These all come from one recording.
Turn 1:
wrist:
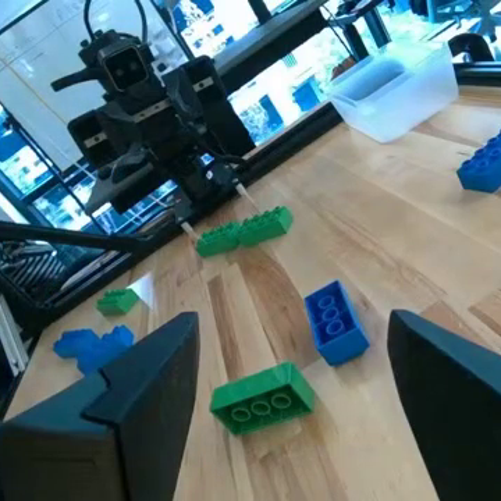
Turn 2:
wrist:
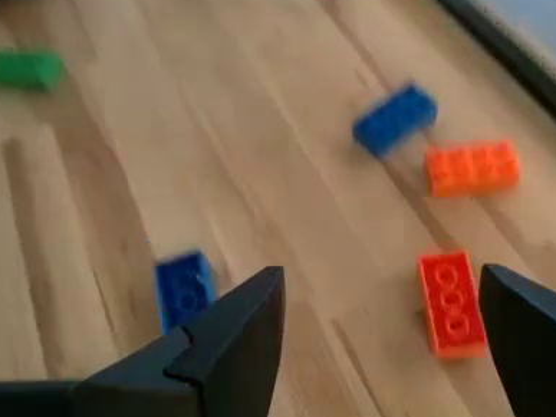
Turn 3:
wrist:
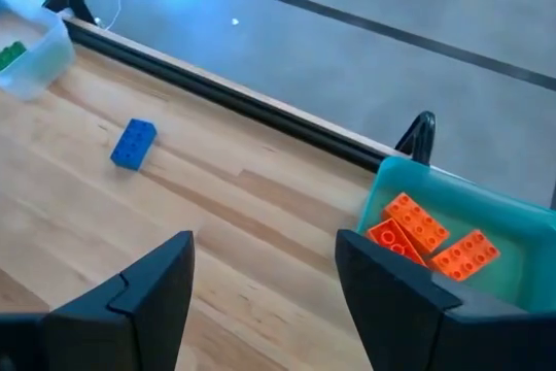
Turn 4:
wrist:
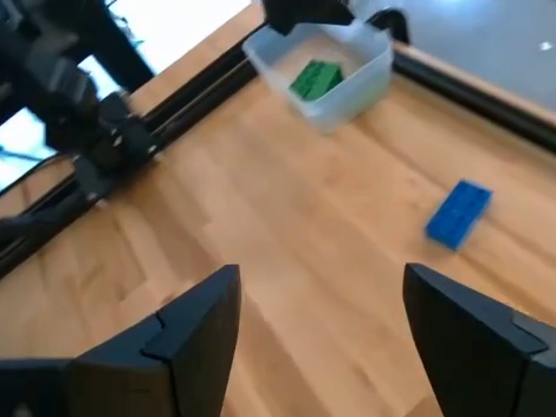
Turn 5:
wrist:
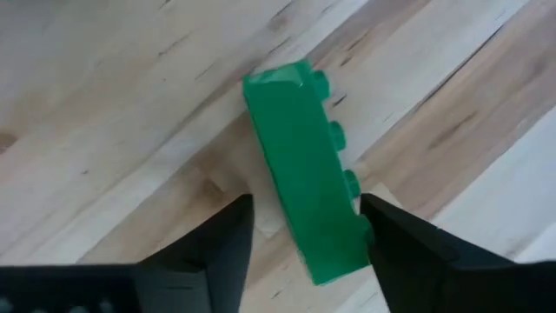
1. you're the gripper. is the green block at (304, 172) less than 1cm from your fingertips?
No
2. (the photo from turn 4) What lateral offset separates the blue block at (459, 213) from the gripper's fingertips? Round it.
15cm to the right
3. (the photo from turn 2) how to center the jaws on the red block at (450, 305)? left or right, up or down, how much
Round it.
6cm to the right / 11cm down
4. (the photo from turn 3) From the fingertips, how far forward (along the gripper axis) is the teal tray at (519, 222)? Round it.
21cm
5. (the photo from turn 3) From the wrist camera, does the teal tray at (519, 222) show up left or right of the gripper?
Right
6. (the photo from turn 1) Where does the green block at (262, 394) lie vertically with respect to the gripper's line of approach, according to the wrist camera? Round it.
14cm down
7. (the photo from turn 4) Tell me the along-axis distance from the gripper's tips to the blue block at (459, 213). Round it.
24cm
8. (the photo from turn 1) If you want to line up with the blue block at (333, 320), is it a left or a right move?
Right
